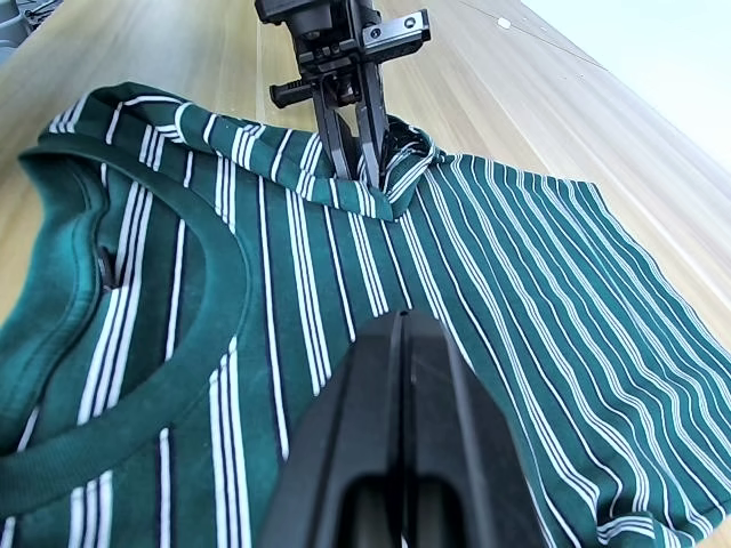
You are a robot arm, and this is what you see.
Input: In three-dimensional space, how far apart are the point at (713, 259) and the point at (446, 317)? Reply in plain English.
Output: Approximately 16.0 inches.
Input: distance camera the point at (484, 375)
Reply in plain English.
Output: About 7.6 inches from the camera.
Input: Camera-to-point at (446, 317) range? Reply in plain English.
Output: That's 8.2 inches.
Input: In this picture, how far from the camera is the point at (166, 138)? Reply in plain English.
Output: Close to 8.3 inches.
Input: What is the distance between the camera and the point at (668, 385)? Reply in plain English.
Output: Somewhere near 9.4 inches.
